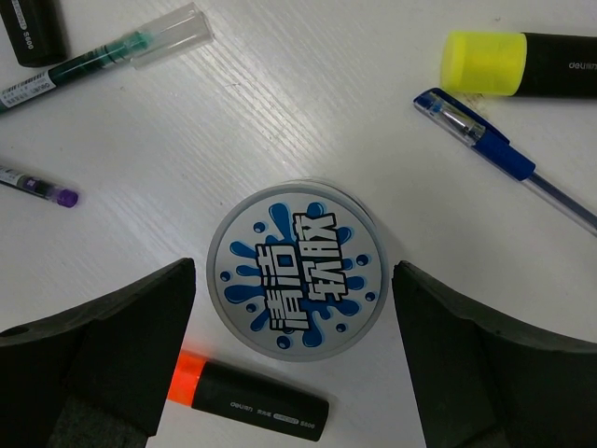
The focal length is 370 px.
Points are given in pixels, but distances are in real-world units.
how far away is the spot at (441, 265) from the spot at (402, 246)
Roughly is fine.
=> 2 centimeters
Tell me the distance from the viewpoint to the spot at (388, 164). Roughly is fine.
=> 19 centimeters
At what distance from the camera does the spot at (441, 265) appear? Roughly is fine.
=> 19 centimeters
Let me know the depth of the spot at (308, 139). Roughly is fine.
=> 19 centimeters
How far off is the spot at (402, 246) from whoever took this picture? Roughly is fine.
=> 19 centimeters
